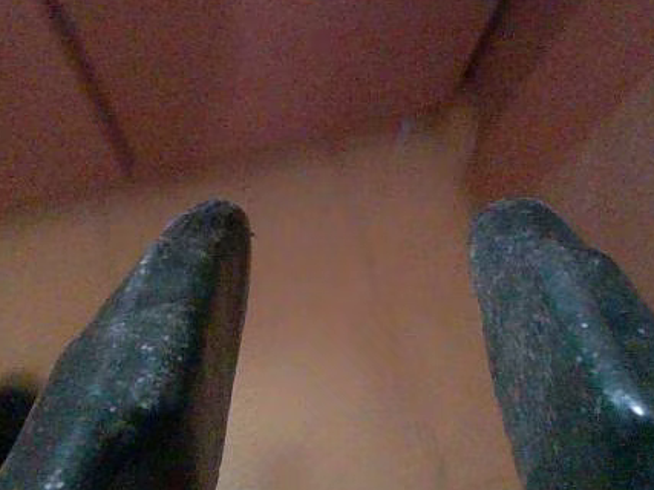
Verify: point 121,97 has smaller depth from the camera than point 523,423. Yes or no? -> No
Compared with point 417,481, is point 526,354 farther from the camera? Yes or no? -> No
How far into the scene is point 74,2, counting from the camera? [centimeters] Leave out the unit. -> 41.0
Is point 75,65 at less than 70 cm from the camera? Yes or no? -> Yes
